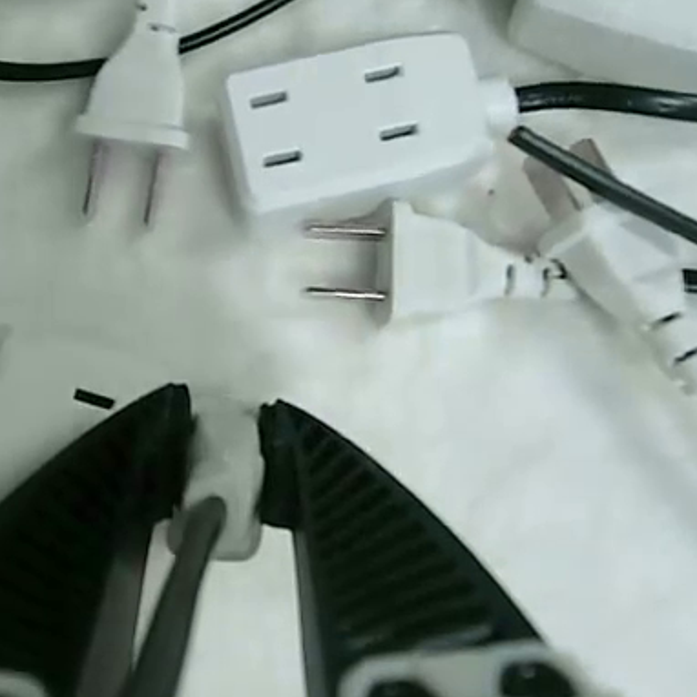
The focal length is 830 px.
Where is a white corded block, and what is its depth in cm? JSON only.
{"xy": [334, 134], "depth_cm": 13.5}
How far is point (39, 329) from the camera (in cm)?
14.6
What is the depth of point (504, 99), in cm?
13.9
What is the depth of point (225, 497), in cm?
12.2
